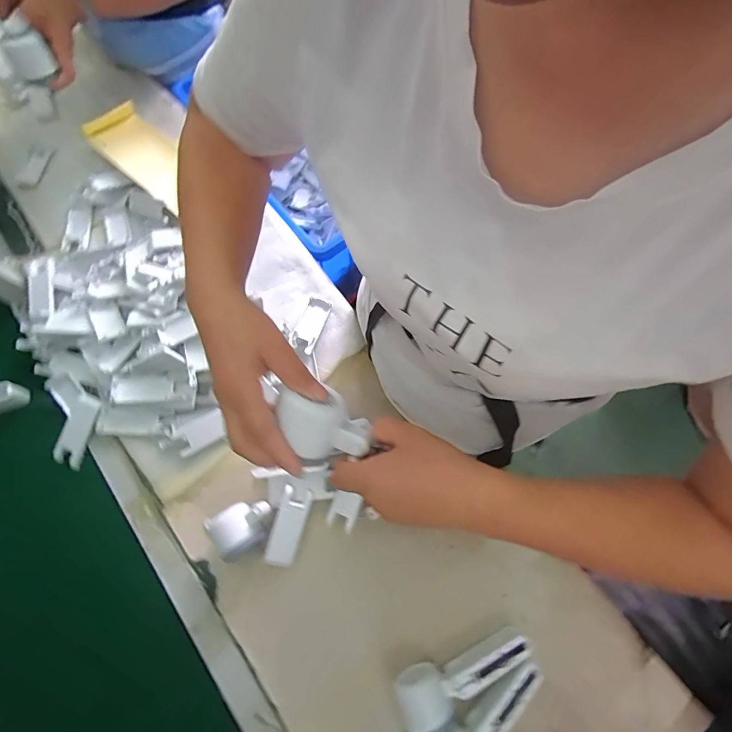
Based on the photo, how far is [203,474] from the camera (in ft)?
1.77

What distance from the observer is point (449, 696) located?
427 millimetres

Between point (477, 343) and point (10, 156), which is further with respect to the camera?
point (10, 156)

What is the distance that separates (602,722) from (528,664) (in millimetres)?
105

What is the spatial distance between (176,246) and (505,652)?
29.23 inches

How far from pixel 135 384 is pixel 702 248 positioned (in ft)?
2.04

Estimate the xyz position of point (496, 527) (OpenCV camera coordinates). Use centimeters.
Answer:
(9.2, 11.3, 26.6)

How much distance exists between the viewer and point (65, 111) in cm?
78.1

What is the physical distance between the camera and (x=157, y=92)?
2.558 feet

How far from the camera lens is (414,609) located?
0.48m

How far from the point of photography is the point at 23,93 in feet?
2.52

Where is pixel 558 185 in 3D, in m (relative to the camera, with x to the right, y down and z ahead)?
(0.083, -0.078, 0.165)

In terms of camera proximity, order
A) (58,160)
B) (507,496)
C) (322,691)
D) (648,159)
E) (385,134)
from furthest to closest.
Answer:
(58,160) > (322,691) > (507,496) > (385,134) > (648,159)

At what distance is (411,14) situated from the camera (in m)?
0.18

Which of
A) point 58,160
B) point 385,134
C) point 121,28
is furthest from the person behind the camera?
point 58,160

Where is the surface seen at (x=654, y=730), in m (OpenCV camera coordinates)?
(0.336, 0.425, 0.442)

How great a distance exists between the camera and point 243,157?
341 mm

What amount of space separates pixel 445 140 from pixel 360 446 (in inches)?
8.37

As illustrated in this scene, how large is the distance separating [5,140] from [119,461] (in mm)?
714

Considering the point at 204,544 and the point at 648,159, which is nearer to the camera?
the point at 648,159

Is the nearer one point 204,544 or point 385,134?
point 385,134

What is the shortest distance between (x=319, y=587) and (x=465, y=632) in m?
0.19

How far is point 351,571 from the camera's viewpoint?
50.5 cm
